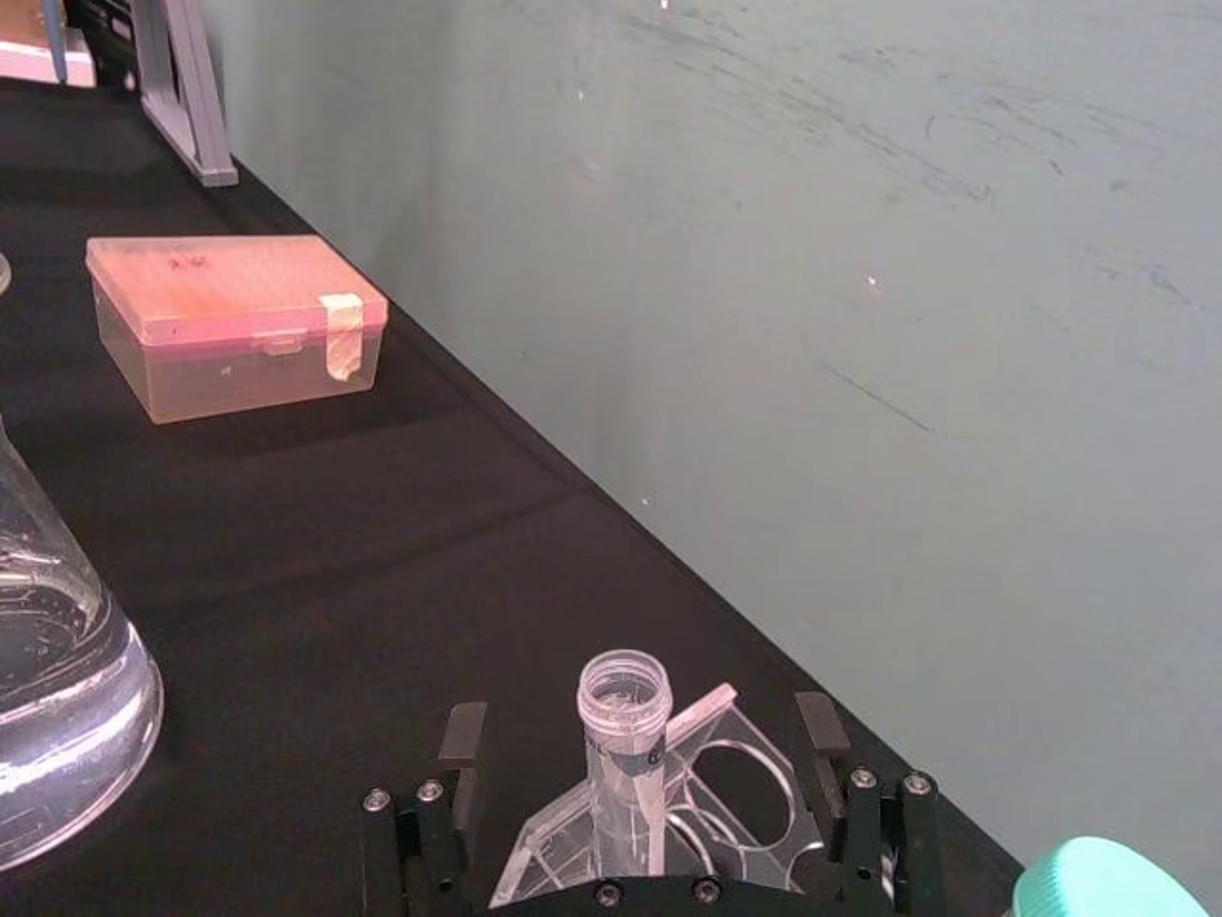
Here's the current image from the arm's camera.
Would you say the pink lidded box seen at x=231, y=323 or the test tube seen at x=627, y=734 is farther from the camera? The pink lidded box sits farther back.
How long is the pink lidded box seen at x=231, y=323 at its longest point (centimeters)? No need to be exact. My estimate is 14 cm.
